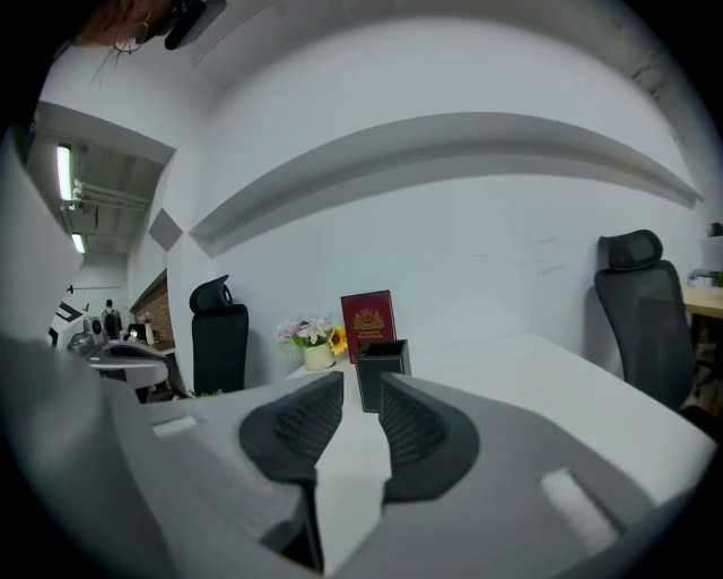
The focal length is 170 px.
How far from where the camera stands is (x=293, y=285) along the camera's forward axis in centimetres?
68.5

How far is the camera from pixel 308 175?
59.8 cm

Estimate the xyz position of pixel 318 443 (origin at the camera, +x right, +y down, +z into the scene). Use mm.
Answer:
(-24, 83, 70)

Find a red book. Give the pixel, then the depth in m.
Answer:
(369, 321), 0.508 m

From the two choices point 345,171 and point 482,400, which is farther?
point 345,171

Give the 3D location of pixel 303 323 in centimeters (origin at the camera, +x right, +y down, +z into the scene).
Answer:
(-18.7, 11.2, 51.2)

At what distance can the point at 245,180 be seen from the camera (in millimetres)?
549

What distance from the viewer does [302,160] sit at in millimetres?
504

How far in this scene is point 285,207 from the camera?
0.68 m

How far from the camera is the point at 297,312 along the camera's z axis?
685 millimetres

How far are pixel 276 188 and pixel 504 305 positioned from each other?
99.0 centimetres

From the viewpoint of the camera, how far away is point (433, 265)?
54.1 cm

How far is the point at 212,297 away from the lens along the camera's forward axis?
1.977 ft

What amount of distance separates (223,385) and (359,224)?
0.88 metres

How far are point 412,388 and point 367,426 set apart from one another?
0.25 m

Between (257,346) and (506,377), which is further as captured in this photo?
(257,346)

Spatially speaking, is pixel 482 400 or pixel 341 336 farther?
pixel 341 336

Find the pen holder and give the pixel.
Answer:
[382, 374]

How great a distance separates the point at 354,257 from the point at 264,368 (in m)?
0.72
